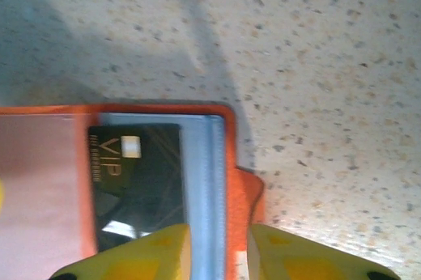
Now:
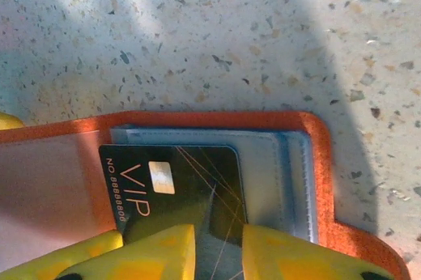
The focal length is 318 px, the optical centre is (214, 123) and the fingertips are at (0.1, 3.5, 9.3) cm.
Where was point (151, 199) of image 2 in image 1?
[122, 163]
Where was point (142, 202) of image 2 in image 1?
[116, 165]
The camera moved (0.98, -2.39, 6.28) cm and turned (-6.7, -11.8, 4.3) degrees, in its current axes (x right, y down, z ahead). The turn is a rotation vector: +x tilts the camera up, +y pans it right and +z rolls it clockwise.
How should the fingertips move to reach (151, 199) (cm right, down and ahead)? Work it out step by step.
Same point in image 1: (122, 163)
Lens distortion: small
With the camera's turn undone = (122, 163) rotated by (6.7, 11.8, -4.3) degrees = (192, 129)
Disparity in y = 129 - 199 = -70 px
Pixels from centre = 129 - 123 = 6 px
Depth = (focal length * move down - pixels from centre * move ahead) / disparity = (318 * (-2.39) - 6 * 6.28) / (-70) = (-760.02 - 37.68) / (-70) = -797.7 / (-70) = 11.4 cm
Right of the camera = (x - centre x) * depth / focal length = (151 - 214) * 11.4 / 318 = -2.3 cm
Down from the camera = (y - centre y) * depth / focal length = (199 - 123) * 11.4 / 318 = 2.7 cm
Offset = (right, down, depth) - fingertips = (-2.3, 2.7, 11.4) - (0.1, 3.5, 9.3) = (-2.4, -0.8, 2.1) cm
Between the fingers? no
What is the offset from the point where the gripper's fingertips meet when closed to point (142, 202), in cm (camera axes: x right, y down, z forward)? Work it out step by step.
Same point in image 1: (116, 165)
Lens distortion: small
With the camera's turn undone = (116, 165) rotated by (6.7, 11.8, -4.3) degrees = (187, 131)
Disparity in y = 131 - 202 = -71 px
Pixels from centre = 131 - 123 = 8 px
Depth = (focal length * move down - pixels from centre * move ahead) / disparity = (318 * (-2.39) - 8 * 6.28) / (-71) = (-760.02 - 50.24) / (-71) = -810.26 / (-71) = 11.4 cm
Right of the camera = (x - centre x) * depth / focal length = (142 - 214) * 11.4 / 318 = -2.6 cm
Down from the camera = (y - centre y) * depth / focal length = (202 - 123) * 11.4 / 318 = 2.8 cm
Offset = (right, down, depth) - fingertips = (-2.6, 2.8, 11.4) - (0.1, 3.5, 9.3) = (-2.7, -0.7, 2.1) cm
Between the fingers? no
